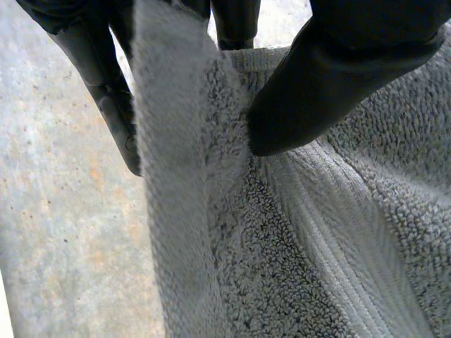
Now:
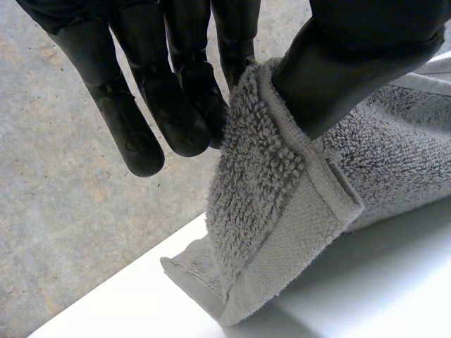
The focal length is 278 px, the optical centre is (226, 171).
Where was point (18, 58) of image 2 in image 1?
[140, 238]
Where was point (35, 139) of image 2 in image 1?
[136, 306]
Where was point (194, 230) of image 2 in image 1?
out of view
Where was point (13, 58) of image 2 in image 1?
[136, 238]
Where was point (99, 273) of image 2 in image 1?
out of view
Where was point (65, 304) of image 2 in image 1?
out of view
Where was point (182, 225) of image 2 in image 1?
out of view
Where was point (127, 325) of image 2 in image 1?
out of view
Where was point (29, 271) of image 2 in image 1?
out of view
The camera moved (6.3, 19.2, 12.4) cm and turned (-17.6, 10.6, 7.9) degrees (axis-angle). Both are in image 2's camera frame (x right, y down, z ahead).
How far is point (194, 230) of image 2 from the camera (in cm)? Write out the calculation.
In image 1: out of view, so can't triangulate
Depth ≈ 52.5 cm
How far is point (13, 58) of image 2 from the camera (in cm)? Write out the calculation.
In image 1: (136, 238)
Lens distortion: small
Without the rotation = (136, 238) rotated by (17.6, -10.6, -7.9) degrees = (84, 169)
Shift in y = 169 - 58 = 111 px
Pixels from centre = 169 - 171 = -2 px
Depth = (focal length * move down - pixels from centre * move ahead) / shift = (278 * 19.2 - (-2) * 12.4) / 111 = (5337.6 - (-24.8)) / 111 = 5362.4 / 111 = 48.3 cm
